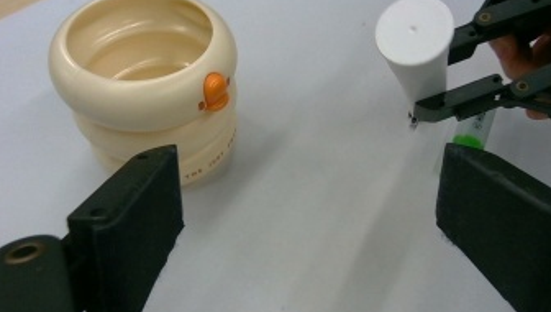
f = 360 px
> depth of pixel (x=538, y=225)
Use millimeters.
around 67 millimeters
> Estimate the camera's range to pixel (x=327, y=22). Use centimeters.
around 37 centimeters
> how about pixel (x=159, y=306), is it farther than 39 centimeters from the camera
no
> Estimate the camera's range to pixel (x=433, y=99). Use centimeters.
around 17 centimeters
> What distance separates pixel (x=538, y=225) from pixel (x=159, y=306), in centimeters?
around 20 centimeters
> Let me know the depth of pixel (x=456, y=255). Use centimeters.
around 24 centimeters
